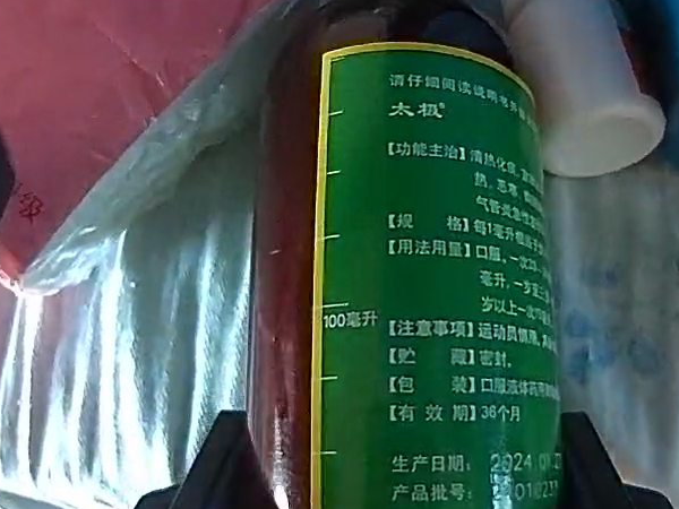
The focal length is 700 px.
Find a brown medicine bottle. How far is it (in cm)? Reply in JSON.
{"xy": [402, 338], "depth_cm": 9.3}
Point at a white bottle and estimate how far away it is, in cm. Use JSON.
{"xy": [596, 119], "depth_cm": 15.3}
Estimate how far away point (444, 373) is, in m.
0.091
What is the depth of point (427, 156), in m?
0.103
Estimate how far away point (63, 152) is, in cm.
12.9
